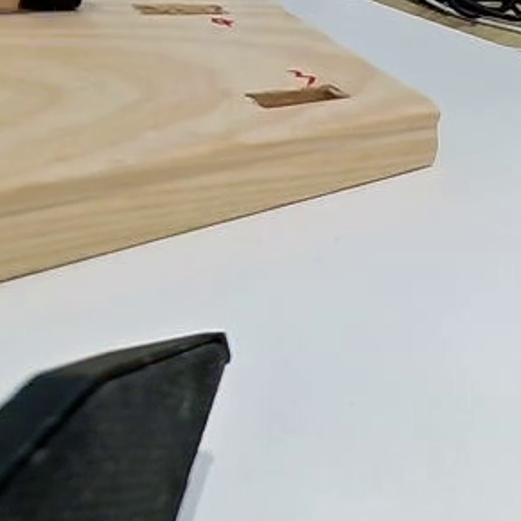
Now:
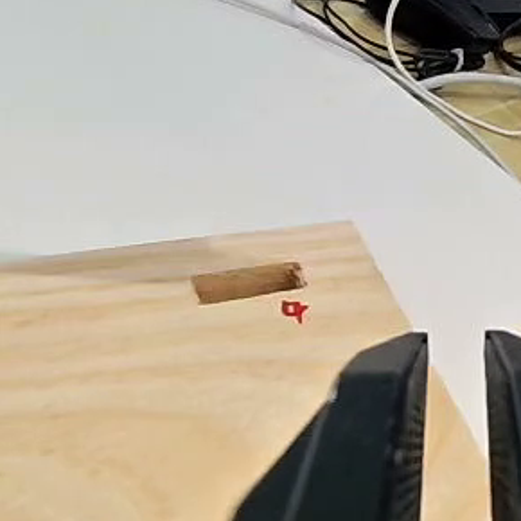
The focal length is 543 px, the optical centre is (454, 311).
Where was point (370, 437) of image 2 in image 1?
on the gripper
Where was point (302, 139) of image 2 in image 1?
out of view
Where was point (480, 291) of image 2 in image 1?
[368, 47]
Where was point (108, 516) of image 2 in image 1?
[138, 87]
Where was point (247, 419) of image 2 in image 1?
[217, 54]
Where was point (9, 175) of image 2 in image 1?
out of view
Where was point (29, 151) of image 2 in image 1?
out of view
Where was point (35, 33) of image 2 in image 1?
out of view
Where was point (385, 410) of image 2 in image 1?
on the gripper
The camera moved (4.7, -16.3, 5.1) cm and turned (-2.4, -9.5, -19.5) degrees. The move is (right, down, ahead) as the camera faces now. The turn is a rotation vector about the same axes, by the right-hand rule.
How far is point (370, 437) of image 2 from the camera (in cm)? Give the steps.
In image 1: it moves with the camera, so can't triangulate
Depth: about 7.0 cm
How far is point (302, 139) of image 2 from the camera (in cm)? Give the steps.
In image 1: out of view, so can't triangulate
Depth: about 29.9 cm
